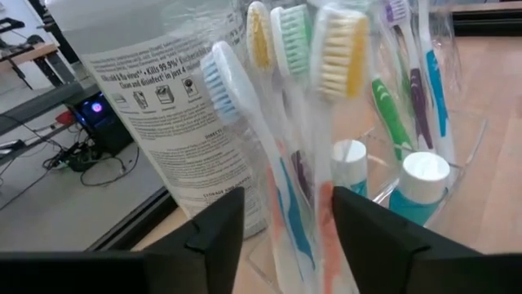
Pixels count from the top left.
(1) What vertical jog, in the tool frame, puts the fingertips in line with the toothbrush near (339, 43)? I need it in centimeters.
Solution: up by 5.9 cm
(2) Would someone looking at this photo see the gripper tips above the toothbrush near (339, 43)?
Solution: no
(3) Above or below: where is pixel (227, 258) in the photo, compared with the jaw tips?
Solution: below
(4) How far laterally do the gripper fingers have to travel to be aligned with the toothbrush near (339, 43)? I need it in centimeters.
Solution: right by 1.7 cm
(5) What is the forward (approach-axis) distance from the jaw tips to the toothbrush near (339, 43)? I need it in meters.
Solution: 0.005 m
